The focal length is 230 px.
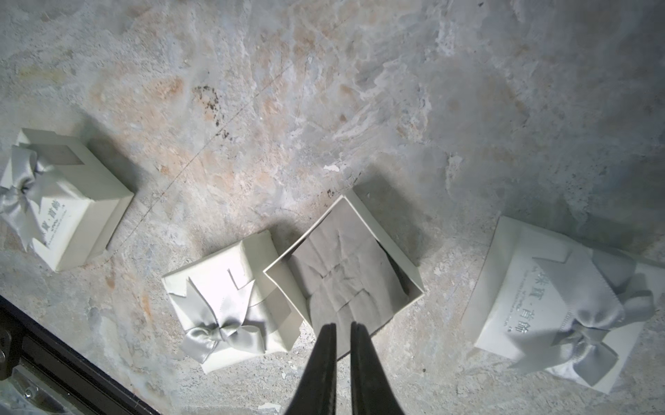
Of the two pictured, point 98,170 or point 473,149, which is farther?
point 98,170

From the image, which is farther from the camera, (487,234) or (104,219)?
(104,219)

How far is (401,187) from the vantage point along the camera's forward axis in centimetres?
16.0

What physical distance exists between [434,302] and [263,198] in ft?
0.475

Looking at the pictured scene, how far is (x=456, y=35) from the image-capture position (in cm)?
14.3

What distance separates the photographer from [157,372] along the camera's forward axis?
224 millimetres

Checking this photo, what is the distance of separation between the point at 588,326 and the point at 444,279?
73 mm

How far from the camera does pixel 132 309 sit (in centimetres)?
21.9

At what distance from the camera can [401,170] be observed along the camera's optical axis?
0.159m

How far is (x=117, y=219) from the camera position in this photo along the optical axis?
20.0 centimetres

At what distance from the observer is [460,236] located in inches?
6.21

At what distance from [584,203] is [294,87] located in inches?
7.78

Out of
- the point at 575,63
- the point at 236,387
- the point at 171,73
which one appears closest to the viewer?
the point at 575,63

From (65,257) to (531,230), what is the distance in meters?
0.324

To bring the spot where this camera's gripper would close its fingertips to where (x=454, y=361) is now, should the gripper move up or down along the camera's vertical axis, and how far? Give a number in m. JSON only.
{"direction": "down", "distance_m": 0.055}

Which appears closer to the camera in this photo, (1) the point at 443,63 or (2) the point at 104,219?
(1) the point at 443,63

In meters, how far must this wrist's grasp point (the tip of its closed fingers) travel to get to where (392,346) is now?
0.103

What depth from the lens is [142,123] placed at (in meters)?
0.191

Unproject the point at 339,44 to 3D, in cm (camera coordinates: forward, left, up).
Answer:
(15.5, -0.1, 10.0)

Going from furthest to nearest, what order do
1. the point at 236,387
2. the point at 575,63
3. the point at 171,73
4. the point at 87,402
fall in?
the point at 87,402
the point at 236,387
the point at 171,73
the point at 575,63

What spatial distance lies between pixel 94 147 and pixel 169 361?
19.2 cm

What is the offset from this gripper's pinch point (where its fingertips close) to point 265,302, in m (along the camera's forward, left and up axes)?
(0.056, 0.048, -0.008)

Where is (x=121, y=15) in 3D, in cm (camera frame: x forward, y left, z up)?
(18.2, 17.0, 13.8)

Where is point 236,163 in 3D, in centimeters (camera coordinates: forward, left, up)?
(18.0, 7.9, 3.0)

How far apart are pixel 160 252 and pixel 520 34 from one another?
303 mm

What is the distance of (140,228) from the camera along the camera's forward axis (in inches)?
8.06

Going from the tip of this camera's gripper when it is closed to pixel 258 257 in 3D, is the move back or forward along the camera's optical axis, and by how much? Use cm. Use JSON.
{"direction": "forward", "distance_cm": 6.3}
